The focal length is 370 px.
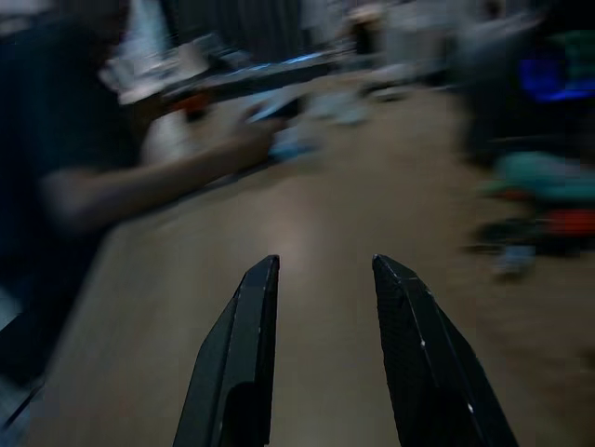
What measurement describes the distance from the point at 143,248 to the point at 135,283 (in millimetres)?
76

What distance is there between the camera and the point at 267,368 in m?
0.076

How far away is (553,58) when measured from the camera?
425mm

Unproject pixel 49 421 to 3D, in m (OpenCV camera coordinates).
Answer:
(-0.192, 0.148, 0.284)

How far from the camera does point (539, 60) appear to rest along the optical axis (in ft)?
1.385

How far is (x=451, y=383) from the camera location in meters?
0.067

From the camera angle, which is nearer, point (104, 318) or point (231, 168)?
point (104, 318)

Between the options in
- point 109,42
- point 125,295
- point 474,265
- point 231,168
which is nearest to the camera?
point 474,265

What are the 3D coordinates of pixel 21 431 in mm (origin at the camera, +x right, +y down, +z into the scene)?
(-210, 153, 281)

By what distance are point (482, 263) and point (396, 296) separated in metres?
0.294

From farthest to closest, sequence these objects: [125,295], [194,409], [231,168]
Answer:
[231,168] → [125,295] → [194,409]

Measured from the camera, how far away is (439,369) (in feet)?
0.225

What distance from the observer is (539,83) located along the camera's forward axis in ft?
1.409

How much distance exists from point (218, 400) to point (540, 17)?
517 mm

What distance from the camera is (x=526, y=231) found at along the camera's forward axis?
1.188ft

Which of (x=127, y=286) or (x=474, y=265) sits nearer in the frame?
(x=474, y=265)

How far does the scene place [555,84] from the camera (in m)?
0.433

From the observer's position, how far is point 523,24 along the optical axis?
1.375 feet

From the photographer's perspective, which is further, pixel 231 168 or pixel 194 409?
pixel 231 168

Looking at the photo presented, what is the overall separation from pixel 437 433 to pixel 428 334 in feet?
0.058

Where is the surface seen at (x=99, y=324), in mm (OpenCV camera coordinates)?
(-199, 96, 369)

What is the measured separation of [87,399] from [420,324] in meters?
0.313

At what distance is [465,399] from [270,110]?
2.150 feet
